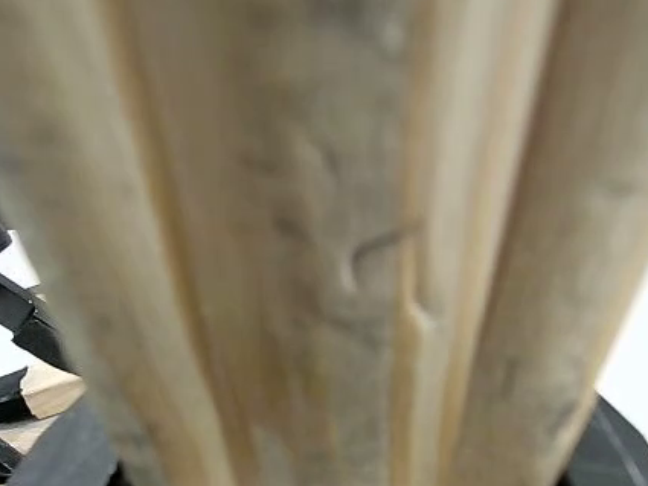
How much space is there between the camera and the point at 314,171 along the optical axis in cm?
4.4

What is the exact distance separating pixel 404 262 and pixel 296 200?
1.3 centimetres

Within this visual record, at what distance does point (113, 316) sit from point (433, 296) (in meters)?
0.034

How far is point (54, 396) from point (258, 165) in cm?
26.6

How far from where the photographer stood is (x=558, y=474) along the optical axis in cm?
5.4

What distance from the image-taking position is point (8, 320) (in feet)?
0.723

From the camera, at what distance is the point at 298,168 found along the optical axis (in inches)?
1.74

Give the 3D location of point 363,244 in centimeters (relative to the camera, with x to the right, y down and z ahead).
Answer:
(0.4, 0.0, 4.6)

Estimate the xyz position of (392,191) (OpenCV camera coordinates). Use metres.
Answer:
(0.007, -0.005, 0.045)

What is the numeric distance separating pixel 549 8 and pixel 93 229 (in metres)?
0.047

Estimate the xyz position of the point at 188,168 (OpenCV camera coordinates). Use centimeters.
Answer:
(-1.3, -0.7, 4.6)

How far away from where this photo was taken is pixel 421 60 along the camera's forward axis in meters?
0.041

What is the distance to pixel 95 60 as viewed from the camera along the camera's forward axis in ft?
0.140

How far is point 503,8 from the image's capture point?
1.61 inches

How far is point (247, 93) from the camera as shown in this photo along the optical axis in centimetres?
4.3

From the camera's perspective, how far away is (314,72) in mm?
41
